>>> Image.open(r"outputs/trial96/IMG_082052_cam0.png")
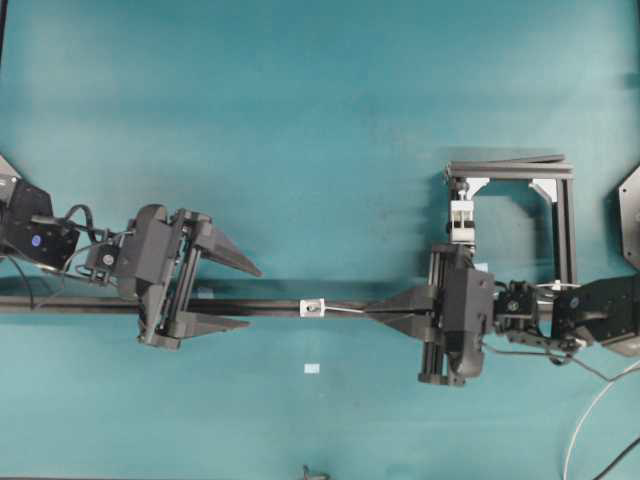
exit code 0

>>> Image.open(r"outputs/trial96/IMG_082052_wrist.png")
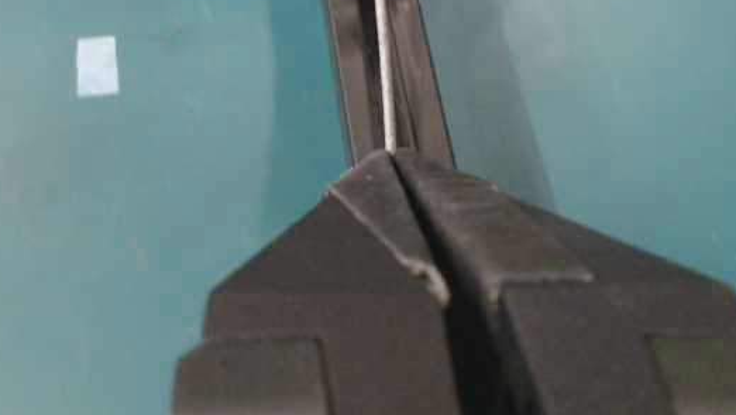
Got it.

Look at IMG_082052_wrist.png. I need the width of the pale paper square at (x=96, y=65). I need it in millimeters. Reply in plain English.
I'd estimate 11 mm.
